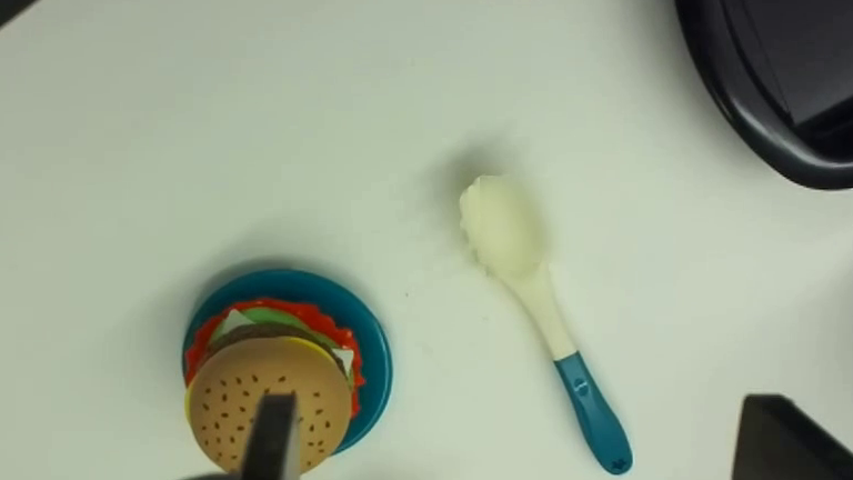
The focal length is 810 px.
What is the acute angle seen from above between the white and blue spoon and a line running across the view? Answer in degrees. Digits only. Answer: 61
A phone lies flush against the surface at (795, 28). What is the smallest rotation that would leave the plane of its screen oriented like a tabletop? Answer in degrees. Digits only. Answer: 3
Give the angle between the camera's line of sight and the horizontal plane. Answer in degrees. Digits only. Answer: 75
